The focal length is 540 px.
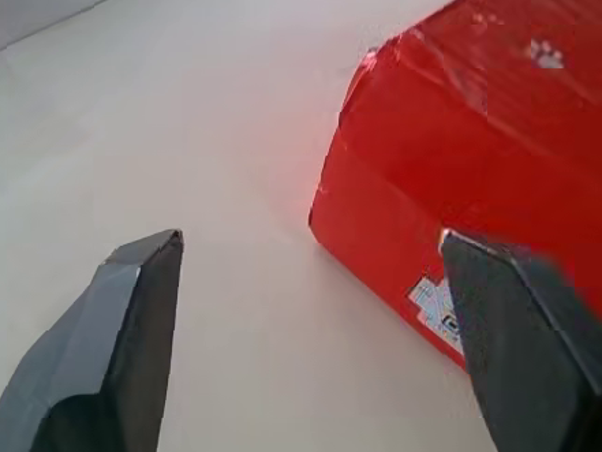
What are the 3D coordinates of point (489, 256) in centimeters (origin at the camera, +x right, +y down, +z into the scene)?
(2.9, 0.5, 8.6)

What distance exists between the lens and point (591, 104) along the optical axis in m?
0.138

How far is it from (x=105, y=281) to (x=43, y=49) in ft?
0.660

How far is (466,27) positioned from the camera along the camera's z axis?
5.67 inches

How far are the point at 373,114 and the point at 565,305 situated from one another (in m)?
0.079

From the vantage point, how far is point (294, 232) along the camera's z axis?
199 millimetres

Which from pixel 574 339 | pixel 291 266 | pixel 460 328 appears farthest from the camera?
pixel 291 266

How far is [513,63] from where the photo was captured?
0.460 feet

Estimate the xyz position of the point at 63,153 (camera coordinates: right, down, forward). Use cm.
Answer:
(-9.2, -2.8, 20.2)

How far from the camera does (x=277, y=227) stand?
0.199 metres

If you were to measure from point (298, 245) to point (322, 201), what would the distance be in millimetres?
26

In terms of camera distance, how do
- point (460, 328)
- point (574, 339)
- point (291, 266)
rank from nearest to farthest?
point (574, 339)
point (460, 328)
point (291, 266)

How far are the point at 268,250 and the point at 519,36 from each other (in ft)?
0.340

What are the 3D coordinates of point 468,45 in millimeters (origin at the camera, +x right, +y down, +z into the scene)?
(43, -46, 139)

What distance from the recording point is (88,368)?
61 millimetres

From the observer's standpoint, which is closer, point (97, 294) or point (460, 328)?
point (97, 294)

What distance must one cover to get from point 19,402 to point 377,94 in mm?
106

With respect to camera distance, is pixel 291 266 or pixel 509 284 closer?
pixel 509 284

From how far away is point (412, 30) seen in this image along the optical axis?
0.136 meters

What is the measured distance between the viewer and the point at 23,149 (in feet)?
0.658

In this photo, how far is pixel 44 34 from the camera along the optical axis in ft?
0.776

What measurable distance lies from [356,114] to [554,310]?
84mm
